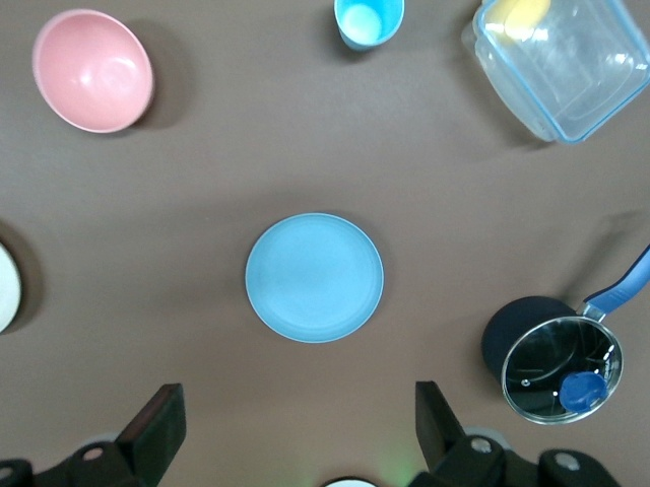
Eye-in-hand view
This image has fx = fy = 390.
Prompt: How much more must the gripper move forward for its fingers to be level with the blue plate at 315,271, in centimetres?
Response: 42.9 centimetres

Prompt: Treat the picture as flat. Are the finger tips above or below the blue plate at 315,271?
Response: below

